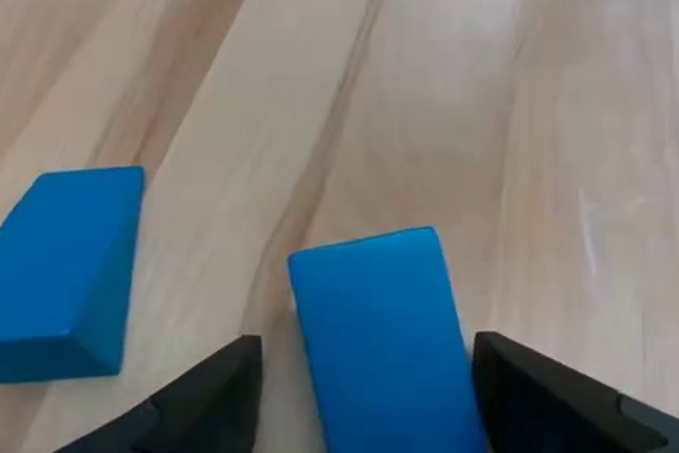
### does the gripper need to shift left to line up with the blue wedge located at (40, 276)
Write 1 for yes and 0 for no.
1

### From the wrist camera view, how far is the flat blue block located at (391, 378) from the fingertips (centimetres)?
1.6

